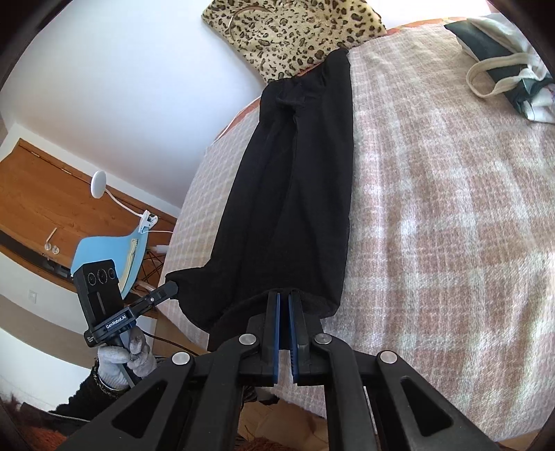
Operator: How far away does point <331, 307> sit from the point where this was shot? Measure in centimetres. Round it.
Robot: That's 15 centimetres.
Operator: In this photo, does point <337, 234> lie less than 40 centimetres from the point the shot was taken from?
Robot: Yes
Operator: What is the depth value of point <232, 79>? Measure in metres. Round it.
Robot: I'd estimate 0.57 metres.
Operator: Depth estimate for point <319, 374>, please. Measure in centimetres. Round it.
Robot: Approximately 6 centimetres.
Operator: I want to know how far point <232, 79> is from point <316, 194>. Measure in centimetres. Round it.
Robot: Estimated: 65 centimetres.
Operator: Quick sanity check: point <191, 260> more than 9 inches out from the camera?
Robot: Yes
